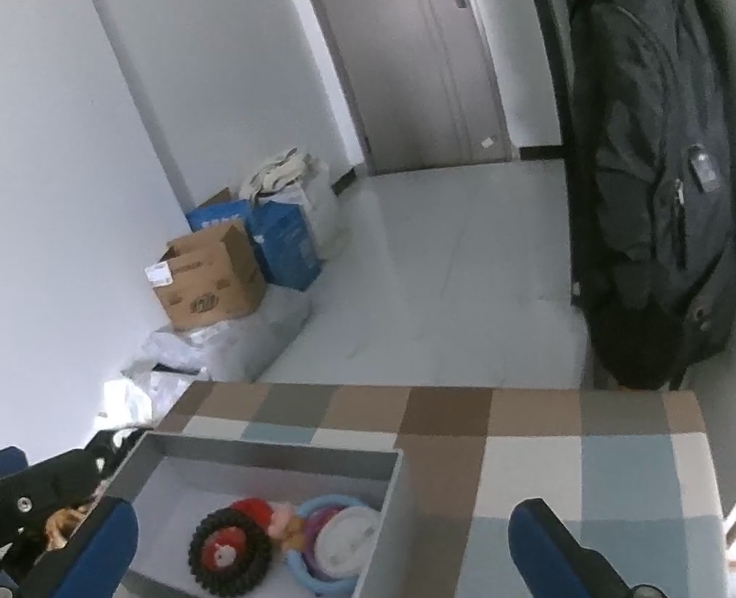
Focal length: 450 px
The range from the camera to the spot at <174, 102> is 52.7 inches.
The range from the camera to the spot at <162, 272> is 43.8 inches.
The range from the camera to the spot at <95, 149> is 40.6 inches.
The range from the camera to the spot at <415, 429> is 11.9 inches.
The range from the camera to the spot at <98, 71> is 40.0 inches.
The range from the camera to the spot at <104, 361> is 41.0 inches.
